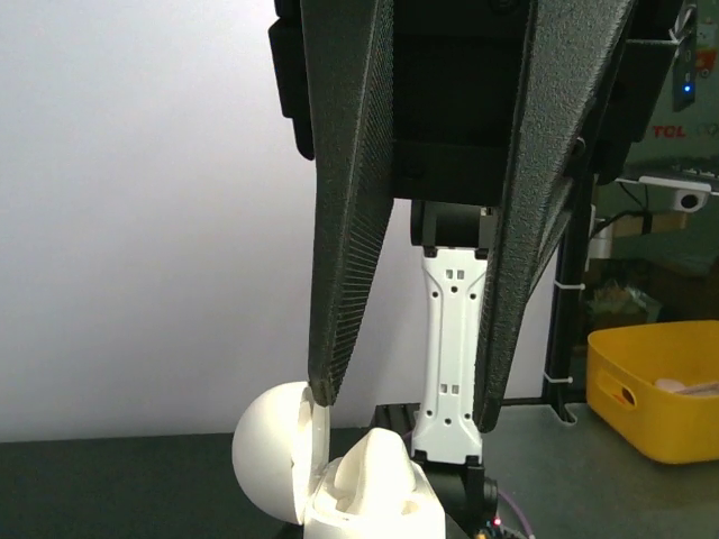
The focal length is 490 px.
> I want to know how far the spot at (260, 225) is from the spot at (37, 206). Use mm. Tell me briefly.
The 3D distance between the spot at (260, 225) and the spot at (37, 206) comes to 301 mm.
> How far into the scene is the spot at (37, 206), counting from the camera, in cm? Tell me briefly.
The distance from the camera to the spot at (37, 206) is 68 cm.
